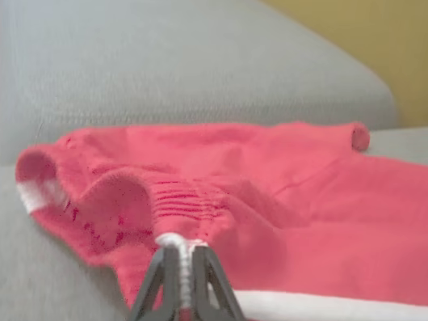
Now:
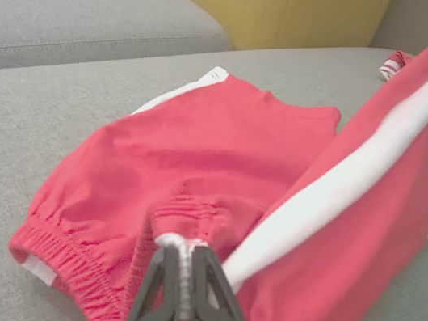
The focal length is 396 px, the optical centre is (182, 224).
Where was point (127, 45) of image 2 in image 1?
[281, 113]
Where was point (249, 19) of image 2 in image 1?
[424, 81]
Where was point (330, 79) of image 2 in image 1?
out of view
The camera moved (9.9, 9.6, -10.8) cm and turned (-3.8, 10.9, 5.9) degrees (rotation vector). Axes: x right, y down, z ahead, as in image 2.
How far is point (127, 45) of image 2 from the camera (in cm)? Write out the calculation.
Match in image 1: (281, 113)
Lens distortion: small
Without the rotation = (281, 113) rotated by (3.8, -10.9, -5.9) degrees = (192, 82)
Shift in x = 192 - 127 = 65 px
Pixels from centre = 192 - 182 = 10 px
Depth = (focal length × move right - pixels from centre × move ahead) / shift = (396 × 9.9 - 10 × (-10.8)) / 65 = (3920.4 - (-108)) / 65 = 4028.4 / 65 = 62.0 cm
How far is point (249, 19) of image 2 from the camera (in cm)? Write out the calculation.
Match in image 1: (424, 81)
Lens distortion: too large to triangulate
Depth by eye ≈ 74.5 cm
